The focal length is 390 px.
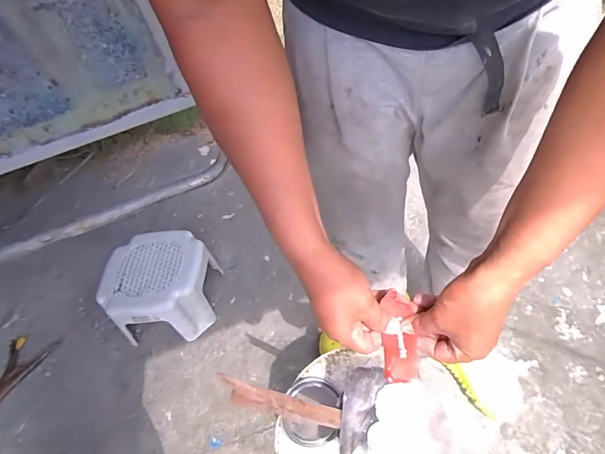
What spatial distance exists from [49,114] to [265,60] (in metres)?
0.470

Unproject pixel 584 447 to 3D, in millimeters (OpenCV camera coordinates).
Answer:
(615, 482, 814)

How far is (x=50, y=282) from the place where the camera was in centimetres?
139.0

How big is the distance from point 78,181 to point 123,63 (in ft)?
4.149

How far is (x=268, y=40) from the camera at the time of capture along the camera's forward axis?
35.6cm

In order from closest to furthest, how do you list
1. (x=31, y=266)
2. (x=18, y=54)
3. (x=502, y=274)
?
(x=502, y=274) < (x=18, y=54) < (x=31, y=266)

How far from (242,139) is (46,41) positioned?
418mm

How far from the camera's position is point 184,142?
5.935 ft

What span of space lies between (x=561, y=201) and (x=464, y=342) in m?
0.156

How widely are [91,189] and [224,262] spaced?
737mm

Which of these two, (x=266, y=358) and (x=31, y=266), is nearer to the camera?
(x=266, y=358)

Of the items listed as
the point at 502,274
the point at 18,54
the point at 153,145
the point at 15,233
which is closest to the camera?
the point at 502,274

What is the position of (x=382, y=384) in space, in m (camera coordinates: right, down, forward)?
(0.102, 0.201, 0.497)

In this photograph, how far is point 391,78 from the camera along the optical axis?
48.0cm

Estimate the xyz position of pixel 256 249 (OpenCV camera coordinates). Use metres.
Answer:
(-0.148, 0.073, 1.310)

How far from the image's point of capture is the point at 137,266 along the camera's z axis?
112.2cm

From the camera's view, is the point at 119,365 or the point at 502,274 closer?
the point at 502,274

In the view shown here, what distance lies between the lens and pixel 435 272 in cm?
81.3

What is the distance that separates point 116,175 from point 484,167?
1576mm

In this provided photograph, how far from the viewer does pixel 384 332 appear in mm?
425

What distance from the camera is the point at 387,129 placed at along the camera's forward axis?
0.545 m

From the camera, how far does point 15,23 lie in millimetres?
556

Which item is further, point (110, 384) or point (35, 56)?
point (110, 384)
